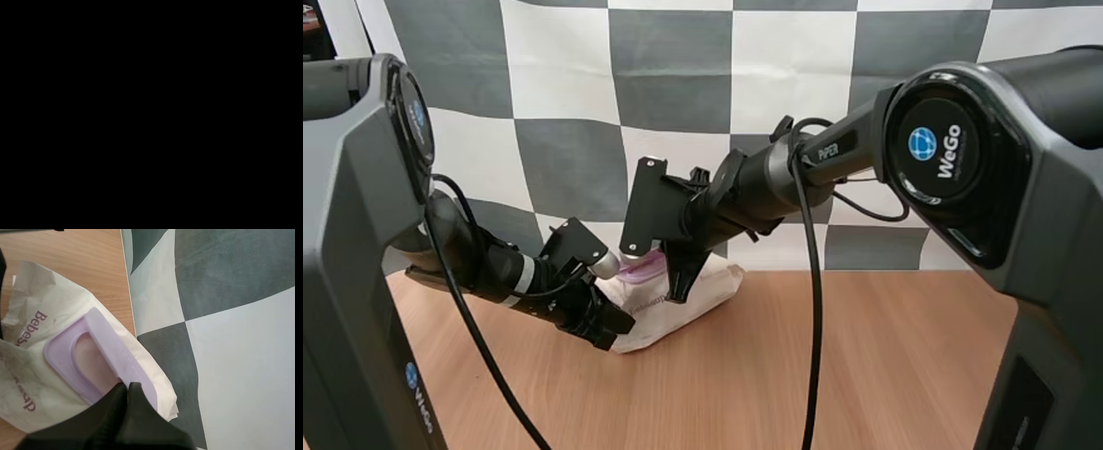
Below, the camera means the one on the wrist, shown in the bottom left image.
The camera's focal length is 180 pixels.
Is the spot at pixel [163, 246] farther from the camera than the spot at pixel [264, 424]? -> yes
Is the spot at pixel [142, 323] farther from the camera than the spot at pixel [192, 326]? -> yes
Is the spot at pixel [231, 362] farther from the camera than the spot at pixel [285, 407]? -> yes
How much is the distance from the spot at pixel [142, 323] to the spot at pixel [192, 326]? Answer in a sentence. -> The distance from the spot at pixel [142, 323] to the spot at pixel [192, 326] is 0.079 meters.
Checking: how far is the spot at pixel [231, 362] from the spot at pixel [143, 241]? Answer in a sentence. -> The straight-line distance between the spot at pixel [231, 362] and the spot at pixel [143, 241] is 0.228 meters.
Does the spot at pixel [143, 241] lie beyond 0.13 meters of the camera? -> yes
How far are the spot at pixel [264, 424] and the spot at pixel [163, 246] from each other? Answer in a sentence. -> Going straight from the spot at pixel [264, 424] to the spot at pixel [163, 246] covers 0.238 meters.
